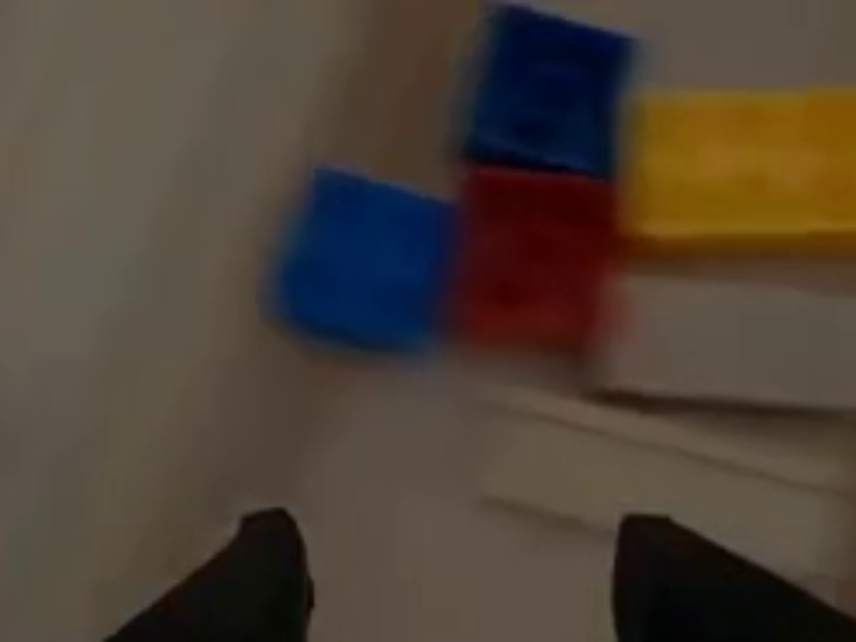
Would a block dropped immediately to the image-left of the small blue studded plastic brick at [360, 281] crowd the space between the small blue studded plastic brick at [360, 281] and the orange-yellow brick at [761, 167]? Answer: No.
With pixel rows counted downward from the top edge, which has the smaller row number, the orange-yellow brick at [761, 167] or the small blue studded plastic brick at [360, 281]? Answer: The orange-yellow brick.
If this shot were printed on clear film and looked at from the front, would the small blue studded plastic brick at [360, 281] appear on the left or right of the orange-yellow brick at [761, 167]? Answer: Left.
